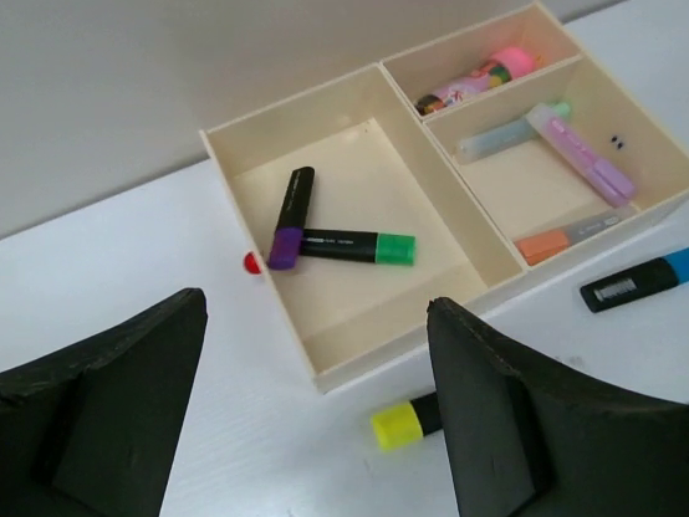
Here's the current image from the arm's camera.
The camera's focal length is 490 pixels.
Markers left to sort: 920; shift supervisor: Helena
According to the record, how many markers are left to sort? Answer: There are 920 markers left to sort.
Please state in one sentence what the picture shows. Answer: The picture shows a compartmented tray with markers in and around it on a white surface, viewed between two dark gripper fingers.
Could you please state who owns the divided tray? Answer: I cannot tell from the photo who owns the tray.
Find the distance between the blue-tipped marker at column 644, row 281 and the purple-tipped marker at column 290, row 218. Use a full sentence. Answer: As the crow flies, the blue-tipped marker at column 644, row 281 to the purple-tipped marker at column 290, row 218 is 29.5cm.
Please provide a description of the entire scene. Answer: A cream-coloured tray divided into compartments rests on a white surface and holds several markers with differently coloured caps. Further markers lie on the surface outside the tray, and a small red object is partly visible beside its left edge. Two dark gripper fingers extend into the view from the bottom of the image.
